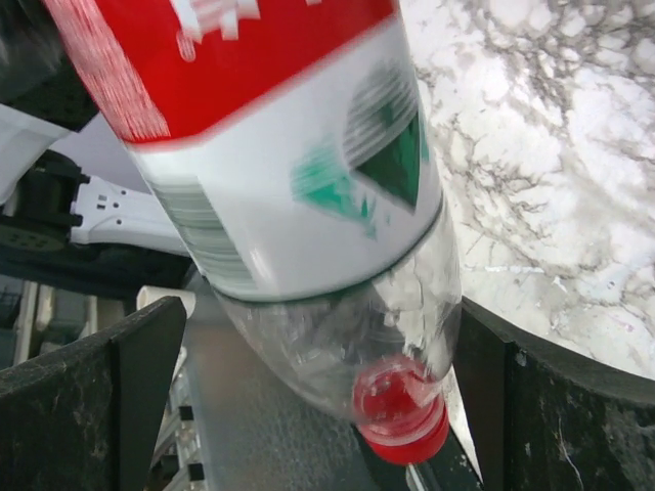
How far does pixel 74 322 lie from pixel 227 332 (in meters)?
1.821

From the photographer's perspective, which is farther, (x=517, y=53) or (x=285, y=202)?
(x=517, y=53)

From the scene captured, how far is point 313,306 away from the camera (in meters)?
0.100

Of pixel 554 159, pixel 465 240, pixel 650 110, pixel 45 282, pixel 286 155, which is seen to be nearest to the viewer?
pixel 286 155

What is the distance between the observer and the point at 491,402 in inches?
4.18

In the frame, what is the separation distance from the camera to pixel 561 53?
0.452 metres

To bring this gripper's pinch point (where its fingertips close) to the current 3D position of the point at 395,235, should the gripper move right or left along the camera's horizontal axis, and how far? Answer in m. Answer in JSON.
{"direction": "right", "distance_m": 0.020}

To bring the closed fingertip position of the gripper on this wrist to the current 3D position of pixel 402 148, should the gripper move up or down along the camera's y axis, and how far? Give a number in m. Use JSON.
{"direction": "up", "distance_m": 0.039}

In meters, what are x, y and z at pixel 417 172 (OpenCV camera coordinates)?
(0.019, -0.015, 0.094)

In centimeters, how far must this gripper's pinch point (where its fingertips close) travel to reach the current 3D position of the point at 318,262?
5.7

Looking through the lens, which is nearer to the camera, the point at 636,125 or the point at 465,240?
the point at 636,125

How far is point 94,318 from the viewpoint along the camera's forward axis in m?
2.339

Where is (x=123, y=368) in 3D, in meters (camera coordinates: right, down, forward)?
(-0.049, 0.029, 0.105)

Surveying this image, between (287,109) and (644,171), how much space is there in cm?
40.5

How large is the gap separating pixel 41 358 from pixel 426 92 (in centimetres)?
57.4

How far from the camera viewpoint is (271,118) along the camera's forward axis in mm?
78

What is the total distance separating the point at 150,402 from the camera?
12.1 centimetres

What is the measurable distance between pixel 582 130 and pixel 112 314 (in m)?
2.365

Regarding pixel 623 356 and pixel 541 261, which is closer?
pixel 623 356

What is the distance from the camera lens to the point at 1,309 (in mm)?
2148

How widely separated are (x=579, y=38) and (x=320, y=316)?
47.9 centimetres

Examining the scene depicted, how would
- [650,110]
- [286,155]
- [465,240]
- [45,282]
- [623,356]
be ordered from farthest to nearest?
[45,282] → [465,240] → [650,110] → [623,356] → [286,155]

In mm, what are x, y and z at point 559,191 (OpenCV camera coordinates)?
(223, -52, 423)

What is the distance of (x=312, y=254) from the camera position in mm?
94

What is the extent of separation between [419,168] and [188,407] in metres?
0.912

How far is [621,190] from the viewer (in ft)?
1.250

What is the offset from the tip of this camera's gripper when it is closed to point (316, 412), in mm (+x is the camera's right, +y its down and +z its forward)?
(-9, 210, 456)
